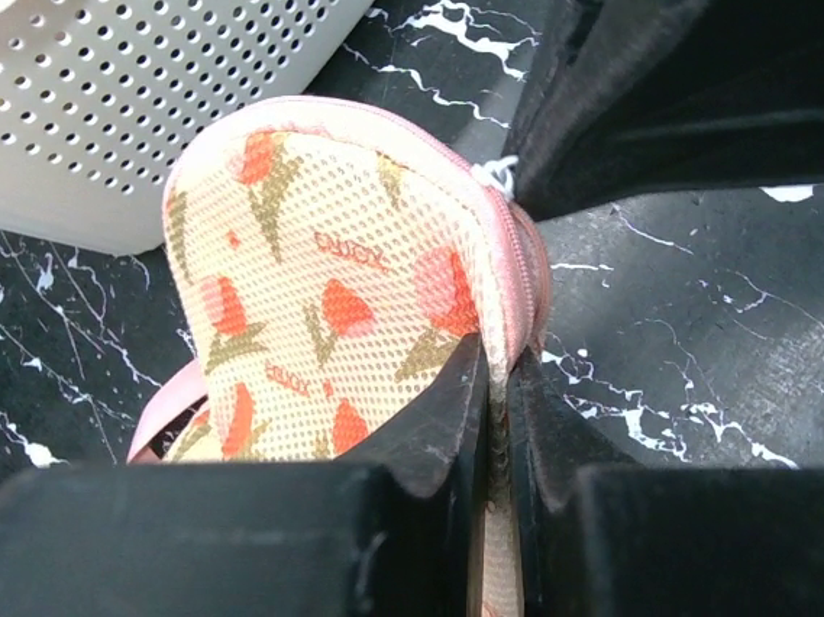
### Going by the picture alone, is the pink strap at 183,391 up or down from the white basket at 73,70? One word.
down

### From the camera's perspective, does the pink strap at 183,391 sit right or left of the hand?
left

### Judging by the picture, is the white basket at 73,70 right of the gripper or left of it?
left

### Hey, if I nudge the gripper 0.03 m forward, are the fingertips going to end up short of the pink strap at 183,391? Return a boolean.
true

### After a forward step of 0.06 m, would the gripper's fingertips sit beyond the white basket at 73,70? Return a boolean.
false

